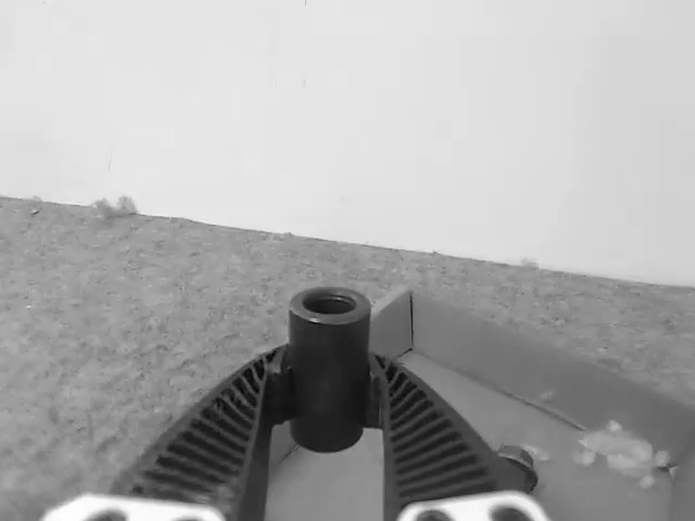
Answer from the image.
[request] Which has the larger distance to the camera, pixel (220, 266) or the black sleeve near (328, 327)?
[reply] pixel (220, 266)
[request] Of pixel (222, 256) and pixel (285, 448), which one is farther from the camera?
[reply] pixel (222, 256)
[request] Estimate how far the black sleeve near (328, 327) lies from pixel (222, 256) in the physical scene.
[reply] about 30.3 centimetres
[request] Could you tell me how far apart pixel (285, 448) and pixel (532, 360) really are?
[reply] about 12.1 centimetres
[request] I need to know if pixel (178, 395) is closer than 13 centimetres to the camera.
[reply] no
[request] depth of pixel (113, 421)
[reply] about 24.5 centimetres
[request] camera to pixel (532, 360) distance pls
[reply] about 23.3 centimetres
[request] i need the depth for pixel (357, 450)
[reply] about 22.3 centimetres
